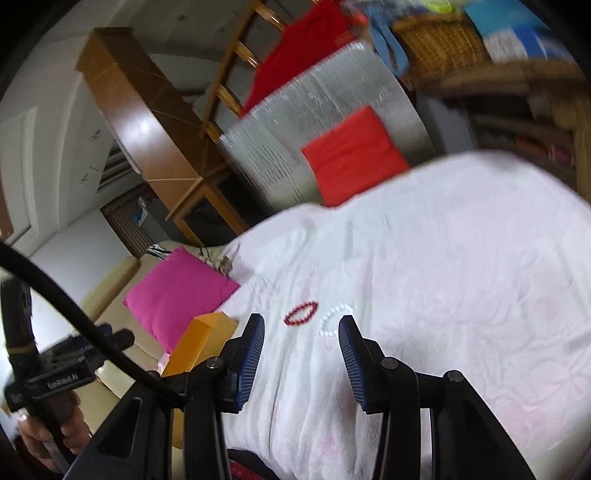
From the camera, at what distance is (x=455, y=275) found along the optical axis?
0.914 feet

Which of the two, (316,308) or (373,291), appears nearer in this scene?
(373,291)

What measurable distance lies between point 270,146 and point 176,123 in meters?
0.622

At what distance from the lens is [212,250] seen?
1.220 m

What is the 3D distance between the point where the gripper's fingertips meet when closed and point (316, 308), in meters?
0.312

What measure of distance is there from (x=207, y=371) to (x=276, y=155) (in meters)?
1.232

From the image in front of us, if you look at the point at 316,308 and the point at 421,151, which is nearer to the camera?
the point at 316,308

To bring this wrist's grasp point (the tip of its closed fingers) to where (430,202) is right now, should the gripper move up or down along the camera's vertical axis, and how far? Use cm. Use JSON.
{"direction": "up", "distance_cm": 17.1}

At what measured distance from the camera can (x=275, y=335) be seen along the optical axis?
45.0 cm

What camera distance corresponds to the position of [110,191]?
11.278 ft

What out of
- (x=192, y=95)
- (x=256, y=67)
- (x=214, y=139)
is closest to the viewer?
(x=256, y=67)

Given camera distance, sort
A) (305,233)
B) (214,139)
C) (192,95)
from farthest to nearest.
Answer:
(192,95) > (214,139) > (305,233)

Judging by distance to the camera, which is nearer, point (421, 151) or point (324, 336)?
point (324, 336)

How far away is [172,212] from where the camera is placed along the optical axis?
1219 millimetres

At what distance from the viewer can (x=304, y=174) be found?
117.8cm

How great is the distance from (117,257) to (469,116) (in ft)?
17.474

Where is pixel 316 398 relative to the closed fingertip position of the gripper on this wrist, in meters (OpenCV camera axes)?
(0.022, 0.157, 0.147)

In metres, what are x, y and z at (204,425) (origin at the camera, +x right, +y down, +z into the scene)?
(-0.028, 0.048, 0.049)

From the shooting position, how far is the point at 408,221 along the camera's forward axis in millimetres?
456

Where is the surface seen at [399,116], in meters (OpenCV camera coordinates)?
(0.468, -0.676, 0.836)

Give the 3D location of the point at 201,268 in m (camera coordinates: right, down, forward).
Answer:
(-0.398, 0.032, 0.864)

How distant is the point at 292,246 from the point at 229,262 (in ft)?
1.089

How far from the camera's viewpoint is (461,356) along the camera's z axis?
19.2 centimetres

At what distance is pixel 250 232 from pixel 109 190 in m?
4.688

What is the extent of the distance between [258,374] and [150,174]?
137.2 cm

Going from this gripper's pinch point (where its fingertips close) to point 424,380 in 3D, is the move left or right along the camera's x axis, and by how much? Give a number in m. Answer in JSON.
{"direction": "right", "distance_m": 0.048}

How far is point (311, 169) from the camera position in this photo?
1.149 meters
